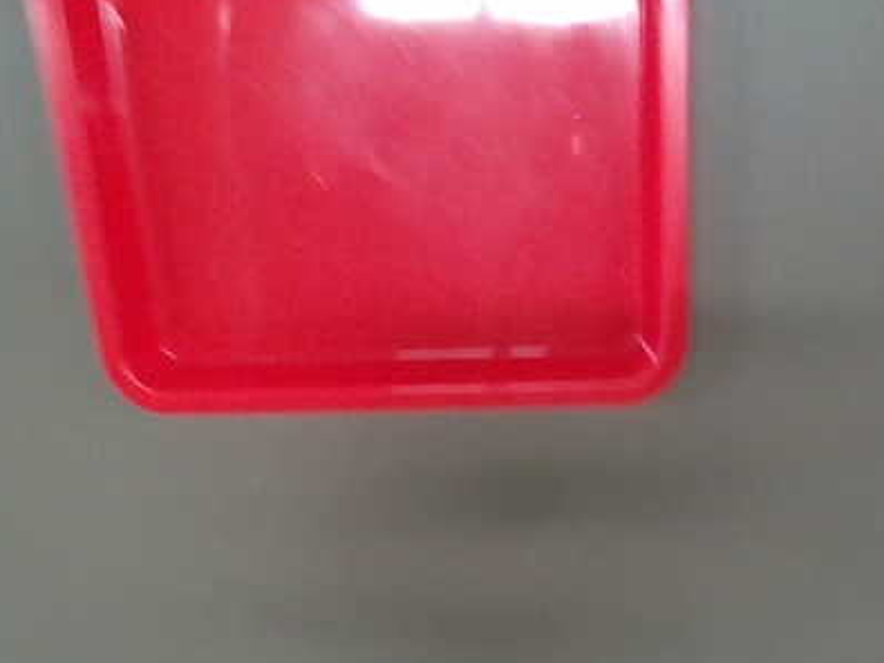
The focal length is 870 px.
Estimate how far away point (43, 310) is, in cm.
52.4
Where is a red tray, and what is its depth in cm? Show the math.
Pixel: (363, 142)
Edges: (61, 164), (689, 132)
Apparent size = √((689 − 61)² + (164 − 132)²) = 629 px
Actual size ≈ 33.7 cm
Depth = focal length × actual size ÷ apparent size = 870 × 33.7 ÷ 629 = 46.6 cm
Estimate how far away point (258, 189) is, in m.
0.487
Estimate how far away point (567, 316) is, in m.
0.496
